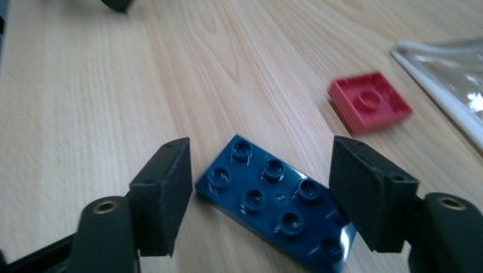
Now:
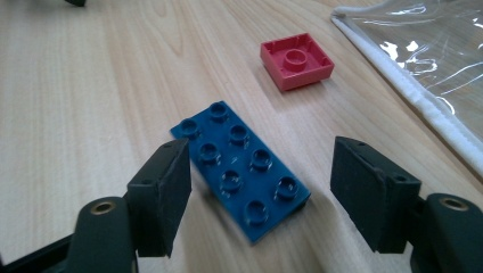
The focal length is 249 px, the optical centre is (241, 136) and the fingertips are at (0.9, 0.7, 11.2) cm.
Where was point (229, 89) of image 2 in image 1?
[295, 126]
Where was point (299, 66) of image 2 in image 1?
[371, 108]
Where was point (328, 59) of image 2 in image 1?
[408, 106]
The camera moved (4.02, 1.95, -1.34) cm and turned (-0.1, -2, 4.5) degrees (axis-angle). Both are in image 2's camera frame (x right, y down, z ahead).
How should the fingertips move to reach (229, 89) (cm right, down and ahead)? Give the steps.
Match in image 1: (295, 126)
Lens distortion: small
Without the rotation = (295, 126) rotated by (0.1, 2, -4.5) degrees = (303, 121)
Disparity in x = 303 - 229 = 74 px
Pixels from centre = 303 - 241 = 62 px
Depth = (focal length * move right - pixels from centre * move ahead) / disparity = (249 * 4.02 - 62 * (-1.34)) / 74 = (1000.98 - (-83.08)) / 74 = 1084.06 / 74 = 14.6 cm
Right of the camera = (x - centre x) * depth / focal length = (229 - 241) * 14.6 / 249 = -0.7 cm
Down from the camera = (y - centre y) * depth / focal length = (89 - 136) * 14.6 / 249 = -2.8 cm
From the fingertips = (right, down, depth) - fingertips = (-0.7, -2.8, 14.6) - (0.9, 0.7, 11.2) = (-1.6, -3.5, 3.4) cm
Between the fingers? no
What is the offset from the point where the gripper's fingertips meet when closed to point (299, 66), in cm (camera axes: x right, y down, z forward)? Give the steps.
Match in image 1: (371, 108)
Lens distortion: small
Without the rotation = (371, 108) rotated by (0.1, 2, -4.5) degrees = (380, 96)
Disparity in x = 380 - 299 = 81 px
Pixels from centre = 380 - 241 = 139 px
Depth = (focal length * move right - pixels from centre * move ahead) / disparity = (249 * 4.02 - 139 * (-1.34)) / 81 = (1000.98 - (-186.26)) / 81 = 1187.24 / 81 = 14.7 cm
Right of the camera = (x - centre x) * depth / focal length = (299 - 241) * 14.7 / 249 = 3.4 cm
Down from the camera = (y - centre y) * depth / focal length = (66 - 136) * 14.7 / 249 = -4.1 cm
From the fingertips = (right, down, depth) - fingertips = (3.4, -4.1, 14.7) - (0.9, 0.7, 11.2) = (2.5, -4.8, 3.5) cm
Between the fingers? no
